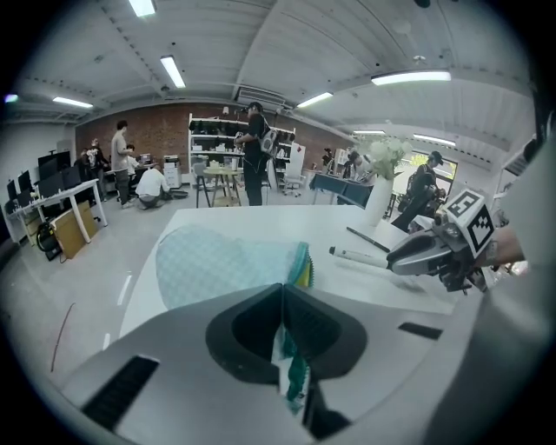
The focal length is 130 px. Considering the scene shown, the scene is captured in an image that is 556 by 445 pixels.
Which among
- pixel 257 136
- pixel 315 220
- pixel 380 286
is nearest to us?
pixel 380 286

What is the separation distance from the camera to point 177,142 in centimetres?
285.8

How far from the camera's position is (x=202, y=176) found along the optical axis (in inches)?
67.98

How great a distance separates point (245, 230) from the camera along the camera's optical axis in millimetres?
307

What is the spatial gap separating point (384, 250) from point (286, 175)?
145.08 inches

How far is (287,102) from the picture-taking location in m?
3.210

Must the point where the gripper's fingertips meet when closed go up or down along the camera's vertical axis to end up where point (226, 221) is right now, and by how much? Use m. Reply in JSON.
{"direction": "up", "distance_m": 0.055}

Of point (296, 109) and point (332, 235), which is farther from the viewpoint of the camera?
point (296, 109)

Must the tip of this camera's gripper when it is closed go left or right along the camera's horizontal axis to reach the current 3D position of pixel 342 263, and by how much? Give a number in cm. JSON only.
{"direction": "right", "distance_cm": 11.6}

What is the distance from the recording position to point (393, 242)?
349mm

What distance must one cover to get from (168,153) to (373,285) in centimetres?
480.1

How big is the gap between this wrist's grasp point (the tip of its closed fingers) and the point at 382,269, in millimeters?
248

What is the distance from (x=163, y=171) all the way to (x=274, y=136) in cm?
326.6

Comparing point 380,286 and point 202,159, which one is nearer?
point 380,286

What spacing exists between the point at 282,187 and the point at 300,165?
992 millimetres

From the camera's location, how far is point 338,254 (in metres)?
0.240

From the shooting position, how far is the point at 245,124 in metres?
3.071

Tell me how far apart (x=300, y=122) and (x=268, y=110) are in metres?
1.174

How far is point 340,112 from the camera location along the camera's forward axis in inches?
132.13

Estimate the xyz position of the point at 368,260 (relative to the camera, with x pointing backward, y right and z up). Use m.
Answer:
(-0.218, 0.167, -0.073)

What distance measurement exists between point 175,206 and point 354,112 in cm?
544.7

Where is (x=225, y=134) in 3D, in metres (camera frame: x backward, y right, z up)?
(-2.972, -1.471, 2.339)

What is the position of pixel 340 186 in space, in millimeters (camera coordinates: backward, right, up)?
(-1964, 966, 571)

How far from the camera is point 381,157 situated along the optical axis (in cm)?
33.3

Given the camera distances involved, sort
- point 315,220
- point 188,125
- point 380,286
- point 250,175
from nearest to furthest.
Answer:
1. point 380,286
2. point 315,220
3. point 250,175
4. point 188,125

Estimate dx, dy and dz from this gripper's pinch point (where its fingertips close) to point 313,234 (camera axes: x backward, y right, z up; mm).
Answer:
(-225, 76, 21)

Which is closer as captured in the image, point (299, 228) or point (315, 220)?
point (299, 228)
